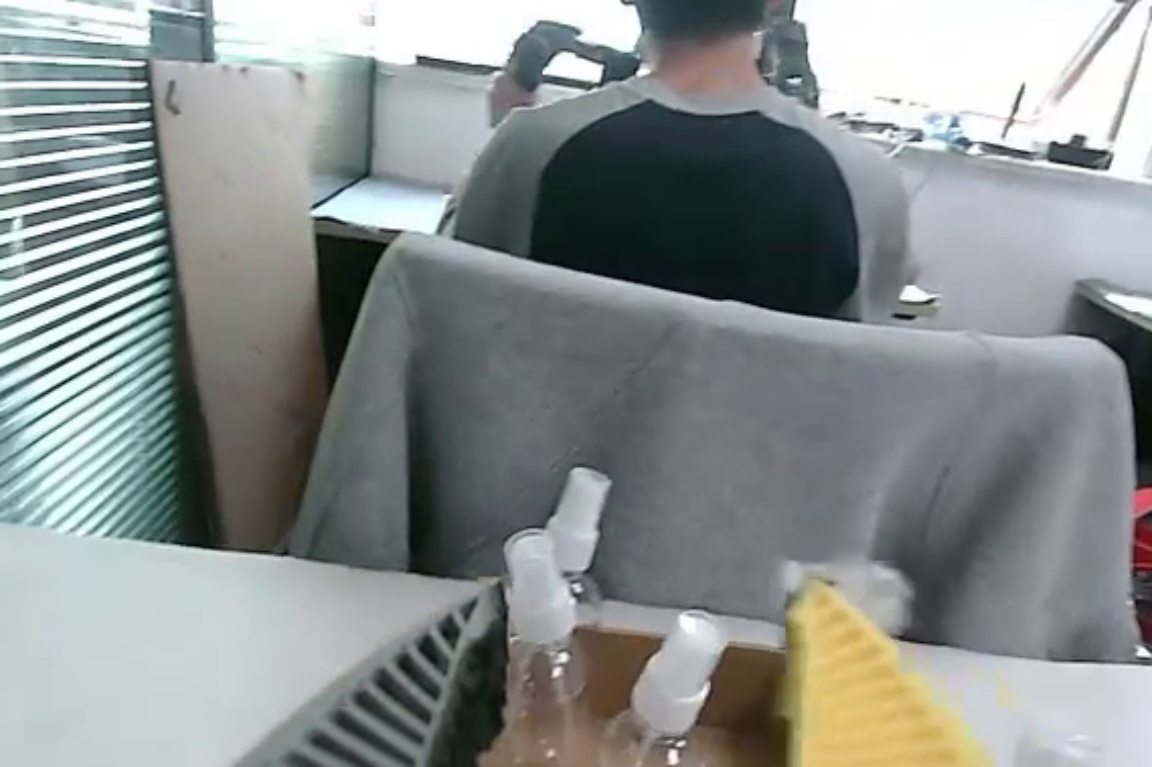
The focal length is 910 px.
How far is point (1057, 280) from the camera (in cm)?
227.9
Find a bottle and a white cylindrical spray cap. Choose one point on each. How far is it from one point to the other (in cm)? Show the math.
Bottle: at (652, 763), depth ≈ 32.0 cm
White cylindrical spray cap: at (541, 606), depth ≈ 34.2 cm
Gap across the image ≈ 6.4 cm
Depth gap = 34.2 - 32.0 = 2.2 cm
Straight-line distance = √(gap across the image² + depth gap²) = √(6.4² + 2.2²) = 6.8 cm
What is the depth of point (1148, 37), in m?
2.150
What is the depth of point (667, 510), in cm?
55.1
